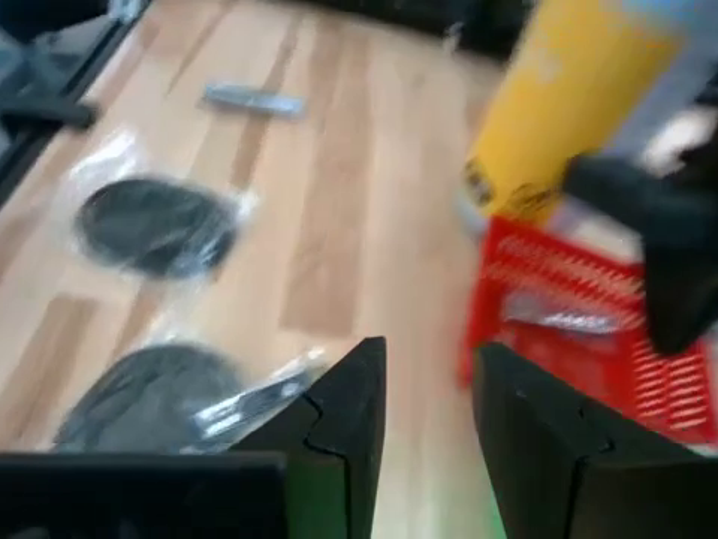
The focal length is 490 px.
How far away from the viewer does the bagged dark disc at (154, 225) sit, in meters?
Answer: 0.318 meters.
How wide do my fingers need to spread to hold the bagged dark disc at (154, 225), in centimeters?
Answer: 9.9 centimeters.
